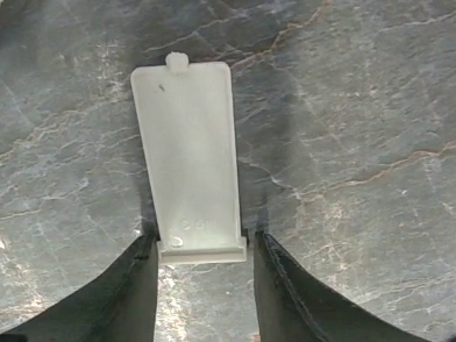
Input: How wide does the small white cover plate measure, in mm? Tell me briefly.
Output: Approximately 24 millimetres.
